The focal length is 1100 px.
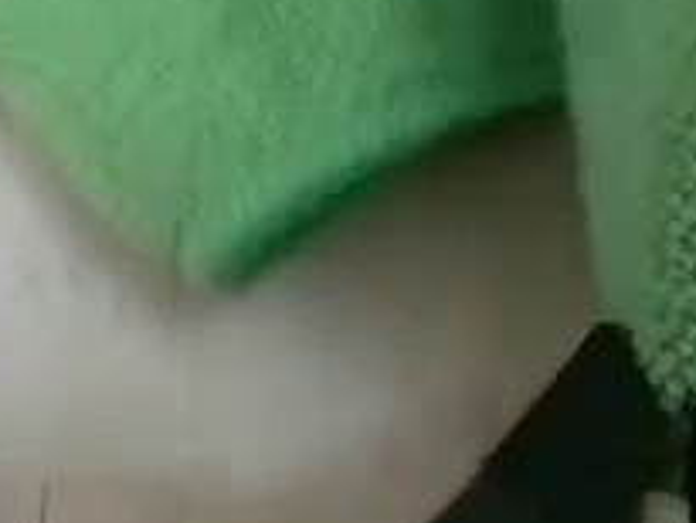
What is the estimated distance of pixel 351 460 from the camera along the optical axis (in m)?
0.11

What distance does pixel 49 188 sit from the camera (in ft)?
0.35

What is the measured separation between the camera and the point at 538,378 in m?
0.12

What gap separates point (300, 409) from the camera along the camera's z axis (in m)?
0.11

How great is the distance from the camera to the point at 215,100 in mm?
113

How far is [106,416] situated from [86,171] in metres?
0.02

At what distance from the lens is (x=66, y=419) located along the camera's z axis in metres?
0.10

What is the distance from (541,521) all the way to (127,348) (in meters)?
0.05

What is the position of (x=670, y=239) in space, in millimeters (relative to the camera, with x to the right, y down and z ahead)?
(30, -2, 97)

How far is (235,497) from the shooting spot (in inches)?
4.12

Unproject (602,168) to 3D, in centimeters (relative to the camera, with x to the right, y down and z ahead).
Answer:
(2.5, -0.9, 10.5)

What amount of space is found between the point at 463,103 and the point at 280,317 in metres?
0.03

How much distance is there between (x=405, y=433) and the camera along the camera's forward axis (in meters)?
0.11

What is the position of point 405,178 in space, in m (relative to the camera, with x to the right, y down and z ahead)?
(0.007, -0.009, 0.118)

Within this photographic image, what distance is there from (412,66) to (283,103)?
0.57 inches

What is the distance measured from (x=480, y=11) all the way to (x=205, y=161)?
35mm

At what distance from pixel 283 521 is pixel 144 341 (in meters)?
0.02

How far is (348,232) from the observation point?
4.51 inches
